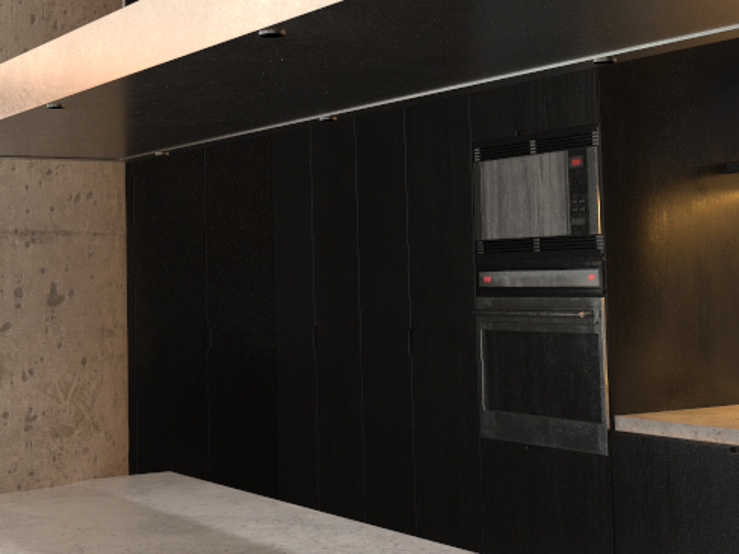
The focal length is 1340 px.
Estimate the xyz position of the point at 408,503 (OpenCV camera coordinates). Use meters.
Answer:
(0.15, 0.91, 5.56)

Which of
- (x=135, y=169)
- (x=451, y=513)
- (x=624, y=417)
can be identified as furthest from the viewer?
(x=135, y=169)

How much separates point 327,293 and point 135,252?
89cm

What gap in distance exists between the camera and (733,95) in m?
4.98

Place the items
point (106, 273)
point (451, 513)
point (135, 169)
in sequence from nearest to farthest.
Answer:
point (106, 273) → point (451, 513) → point (135, 169)

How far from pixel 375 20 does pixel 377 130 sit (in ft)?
14.1

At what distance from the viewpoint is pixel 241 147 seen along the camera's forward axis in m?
6.33

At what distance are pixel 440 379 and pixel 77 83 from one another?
3644 millimetres

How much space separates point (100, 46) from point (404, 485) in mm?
4006

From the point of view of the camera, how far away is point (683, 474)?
435cm

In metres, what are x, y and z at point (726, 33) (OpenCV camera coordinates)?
(0.40, -0.28, 1.55)

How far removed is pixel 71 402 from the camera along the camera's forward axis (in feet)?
10.5

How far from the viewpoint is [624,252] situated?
467cm

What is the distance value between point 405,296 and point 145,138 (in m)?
3.12

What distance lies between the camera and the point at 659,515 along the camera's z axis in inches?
175

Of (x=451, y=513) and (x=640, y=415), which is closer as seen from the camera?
(x=640, y=415)

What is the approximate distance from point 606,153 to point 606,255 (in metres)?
0.35

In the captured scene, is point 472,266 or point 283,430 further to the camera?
point 283,430

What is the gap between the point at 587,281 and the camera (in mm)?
4676

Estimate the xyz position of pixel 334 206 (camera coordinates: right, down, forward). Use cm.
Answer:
(-16, -32, 597)

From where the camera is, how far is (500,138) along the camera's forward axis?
16.5ft

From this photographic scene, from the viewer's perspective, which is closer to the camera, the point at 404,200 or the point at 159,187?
the point at 404,200

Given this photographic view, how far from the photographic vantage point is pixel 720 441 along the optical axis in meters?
4.26
